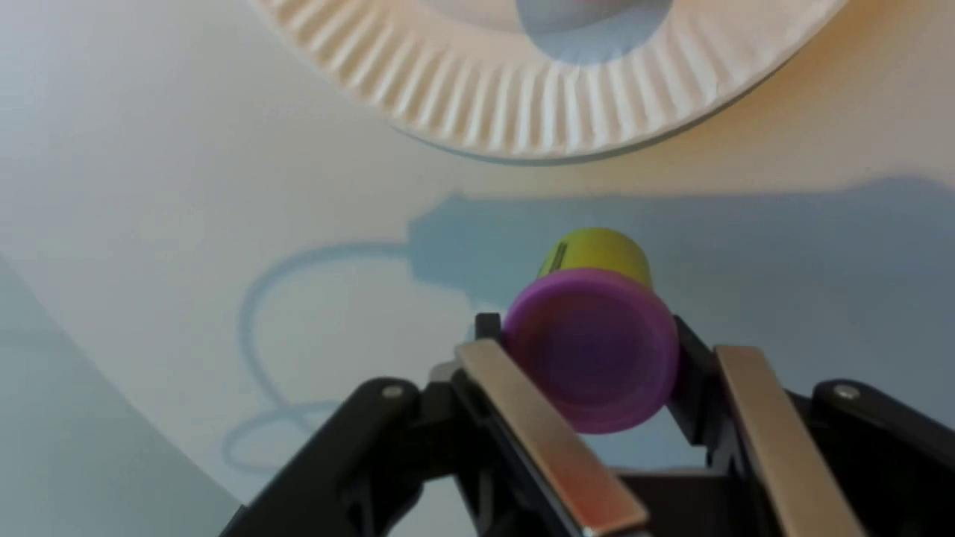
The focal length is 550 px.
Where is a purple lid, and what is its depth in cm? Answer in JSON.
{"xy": [592, 344], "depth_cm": 14.9}
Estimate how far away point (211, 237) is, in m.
0.259
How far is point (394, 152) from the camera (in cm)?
22.2
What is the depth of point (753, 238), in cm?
21.0
